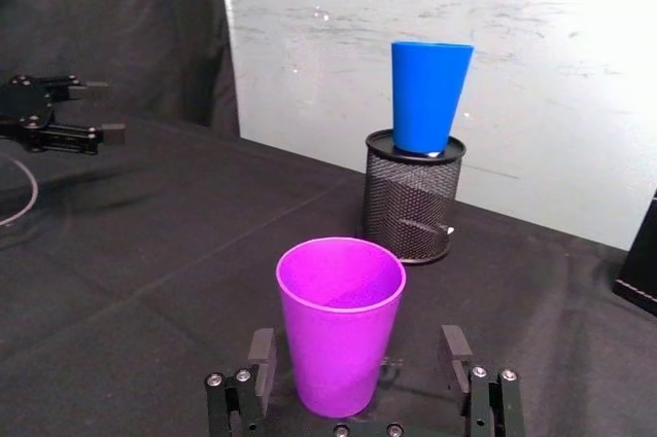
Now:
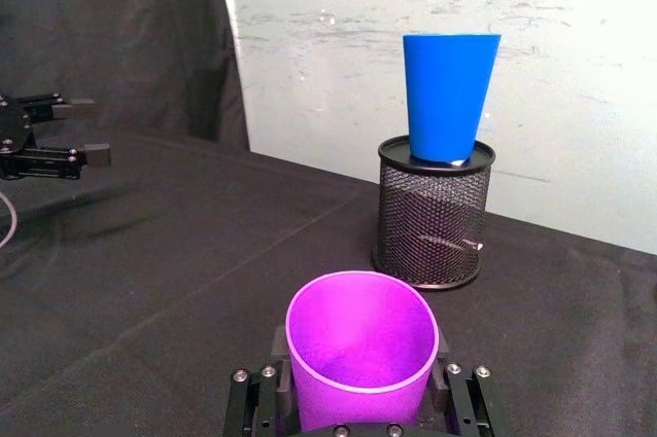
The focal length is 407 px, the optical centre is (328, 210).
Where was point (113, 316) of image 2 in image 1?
[128, 276]
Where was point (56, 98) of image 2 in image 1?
[72, 79]
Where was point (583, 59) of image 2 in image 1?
[553, 68]
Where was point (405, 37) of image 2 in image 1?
[393, 44]
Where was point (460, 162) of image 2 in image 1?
[436, 154]
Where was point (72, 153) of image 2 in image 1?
[91, 131]
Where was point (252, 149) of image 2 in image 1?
[244, 136]
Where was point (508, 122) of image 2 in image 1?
[485, 122]
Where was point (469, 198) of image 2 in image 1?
[443, 186]
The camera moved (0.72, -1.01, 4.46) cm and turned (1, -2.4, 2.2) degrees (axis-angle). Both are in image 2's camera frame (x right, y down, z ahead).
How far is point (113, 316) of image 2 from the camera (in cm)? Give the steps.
Match in image 1: (128, 276)
Lens distortion: small
With the camera's turn undone = (128, 276) rotated by (-1, 2.4, -2.2) degrees = (151, 289)
Disparity in x = 151 − 113 = 38 px
Pixels from centre = 151 − 328 = -177 px
Depth = (focal length × move right − pixels from centre × move ahead) / disparity = (407 × 0.72 − (-177) × 4.46) / 38 = (293.04 − (-789.42)) / 38 = 1082.46 / 38 = 28.5 cm
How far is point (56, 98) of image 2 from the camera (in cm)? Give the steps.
Match in image 1: (72, 79)
Lens distortion: small
With the camera's turn undone = (72, 79) rotated by (-1, 2.4, -2.2) degrees = (92, 99)
Disparity in x = 92 − 56 = 36 px
Pixels from centre = 92 − 328 = -236 px
Depth = (focal length × move right − pixels from centre × move ahead) / disparity = (407 × 0.72 − (-236) × 4.46) / 36 = (293.04 − (-1052.56)) / 36 = 1345.6 / 36 = 37.4 cm
